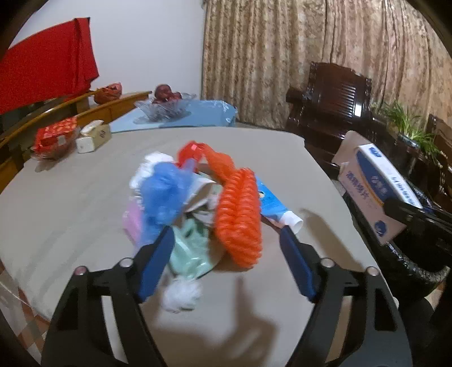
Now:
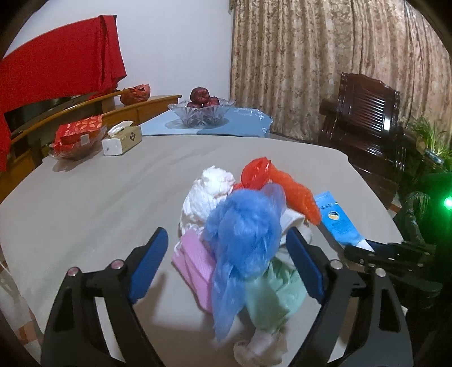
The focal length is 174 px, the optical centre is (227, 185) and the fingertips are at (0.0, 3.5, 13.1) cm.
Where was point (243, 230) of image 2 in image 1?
[154, 189]
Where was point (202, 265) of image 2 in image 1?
[138, 222]
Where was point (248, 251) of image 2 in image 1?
[157, 204]
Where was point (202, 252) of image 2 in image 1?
[139, 214]
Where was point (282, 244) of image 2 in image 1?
[200, 206]
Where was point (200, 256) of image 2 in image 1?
[137, 216]
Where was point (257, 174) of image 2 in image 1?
[187, 153]
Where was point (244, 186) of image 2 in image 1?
[178, 164]
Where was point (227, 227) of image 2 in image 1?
[146, 189]
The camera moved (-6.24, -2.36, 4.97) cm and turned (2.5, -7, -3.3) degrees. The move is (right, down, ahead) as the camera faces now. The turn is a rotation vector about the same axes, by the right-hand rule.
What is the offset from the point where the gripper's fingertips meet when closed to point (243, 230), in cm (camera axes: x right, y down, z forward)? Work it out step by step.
Same point in image 1: (154, 189)
Lens distortion: too large to triangulate
Depth ≈ 11.0 cm
Right of the camera ≈ 1.0 cm
Down from the camera ≈ 3.0 cm
From the fingertips = (right, down, depth) - fingertips = (1.0, 3.0, 11.0) - (0.0, 3.5, 13.1) = (1.0, -0.5, -2.1) cm
Between the fingers? maybe
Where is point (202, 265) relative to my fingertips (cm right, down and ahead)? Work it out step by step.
Same point in image 1: (138, 222)
Lens distortion: too large to triangulate
Depth ≈ 14.2 cm
Right of the camera ≈ -2.2 cm
Down from the camera ≈ 7.2 cm
From the fingertips = (right, down, depth) - fingertips = (-2.2, 7.2, 14.2) - (0.0, 3.5, 13.1) = (-2.2, 3.7, 1.1) cm
Between the fingers? no
